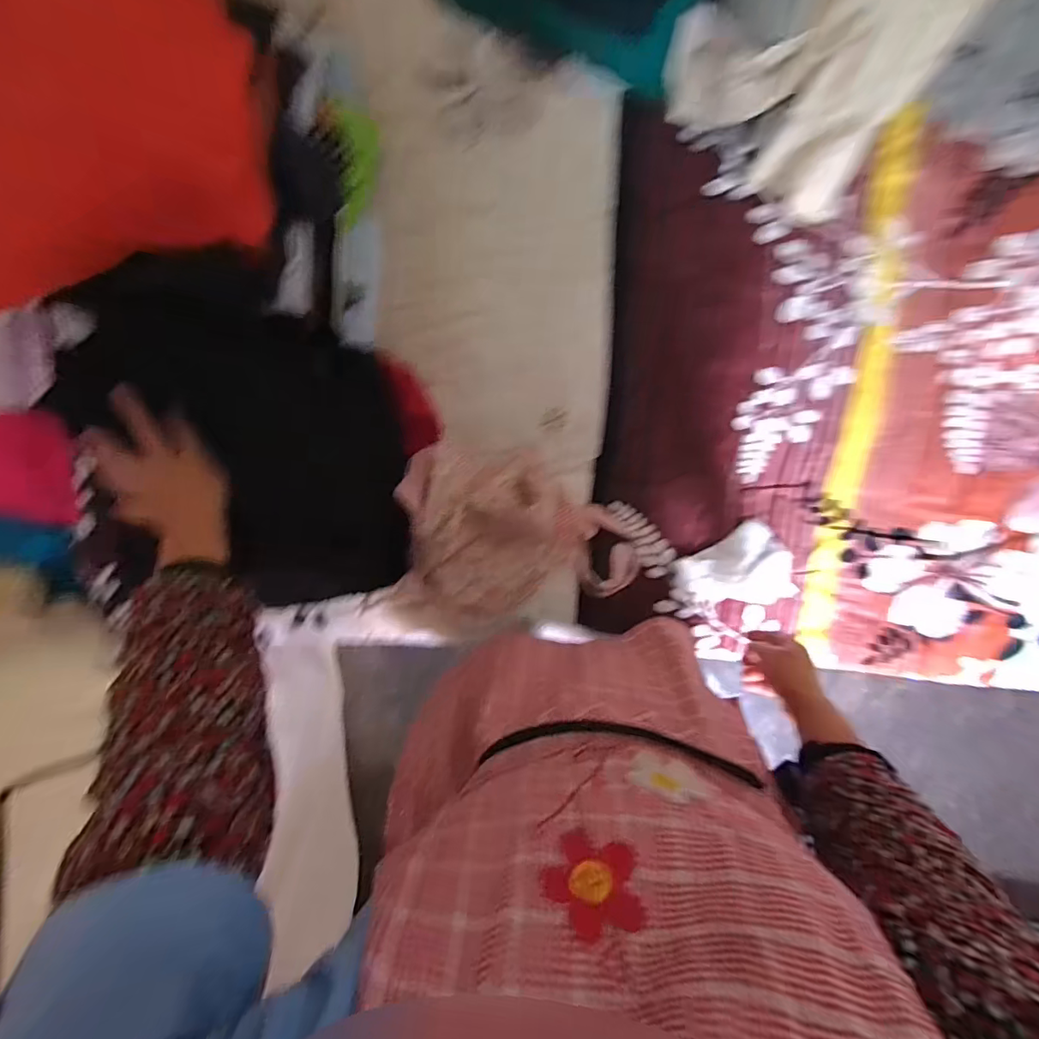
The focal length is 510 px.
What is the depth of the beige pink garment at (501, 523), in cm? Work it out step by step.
Opposite edges: (411, 566), (640, 566)
Physical span ≈ 30.7 cm
Span in the image = 640 - 411 = 229 px
Depth = focal length · physical span / span in the image = 510 · 30.7 / 229 = 68.4 cm
